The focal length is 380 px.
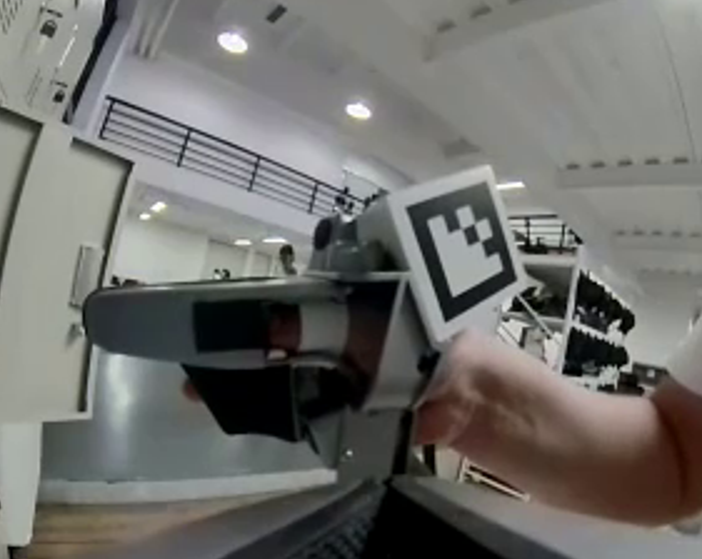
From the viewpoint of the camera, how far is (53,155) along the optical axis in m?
0.440

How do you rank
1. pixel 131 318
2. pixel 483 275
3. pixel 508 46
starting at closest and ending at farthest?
pixel 131 318
pixel 483 275
pixel 508 46

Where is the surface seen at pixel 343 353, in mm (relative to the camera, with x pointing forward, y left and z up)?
(153, 3, -30)

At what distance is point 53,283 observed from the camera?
1.531 ft

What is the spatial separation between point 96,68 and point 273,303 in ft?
18.053

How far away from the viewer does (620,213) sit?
11.053 ft

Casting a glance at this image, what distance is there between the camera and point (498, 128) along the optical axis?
2.577 m

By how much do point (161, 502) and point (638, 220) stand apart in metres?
4.688

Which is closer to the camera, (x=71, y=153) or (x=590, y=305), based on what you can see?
(x=71, y=153)

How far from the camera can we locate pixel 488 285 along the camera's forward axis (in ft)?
0.521

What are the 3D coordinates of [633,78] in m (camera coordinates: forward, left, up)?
(1.731, -1.613, 1.198)

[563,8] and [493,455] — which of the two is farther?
[563,8]

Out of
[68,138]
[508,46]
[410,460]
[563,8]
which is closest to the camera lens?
[410,460]

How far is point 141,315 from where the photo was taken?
12.4 centimetres

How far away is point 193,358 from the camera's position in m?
0.131

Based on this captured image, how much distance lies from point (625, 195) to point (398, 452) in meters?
3.903

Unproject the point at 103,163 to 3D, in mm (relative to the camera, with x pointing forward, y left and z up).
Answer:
(510, 374, 179)

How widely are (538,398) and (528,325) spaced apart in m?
2.839

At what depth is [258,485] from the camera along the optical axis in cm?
173.8

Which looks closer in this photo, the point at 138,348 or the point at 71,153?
the point at 138,348

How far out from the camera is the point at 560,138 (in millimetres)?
2603

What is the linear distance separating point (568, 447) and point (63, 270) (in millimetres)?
627

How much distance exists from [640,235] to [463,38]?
3.371m
